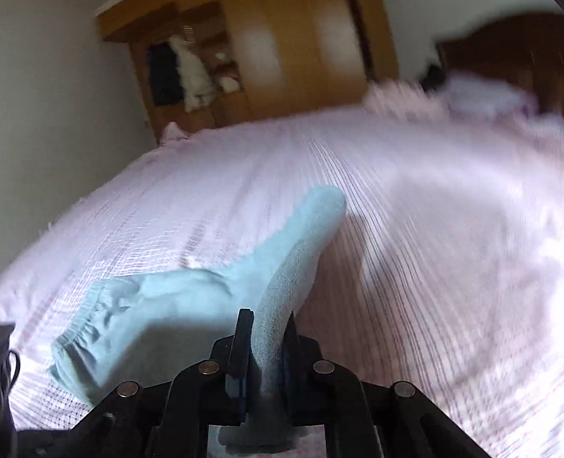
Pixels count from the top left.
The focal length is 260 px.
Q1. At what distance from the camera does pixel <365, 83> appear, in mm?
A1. 2256 mm.

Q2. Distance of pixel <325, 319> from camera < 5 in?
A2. No.

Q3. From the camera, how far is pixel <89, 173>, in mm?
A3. 1994 mm.

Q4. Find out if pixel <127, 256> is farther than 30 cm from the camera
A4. Yes.

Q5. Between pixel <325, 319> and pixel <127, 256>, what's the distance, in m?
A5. 0.321 m.

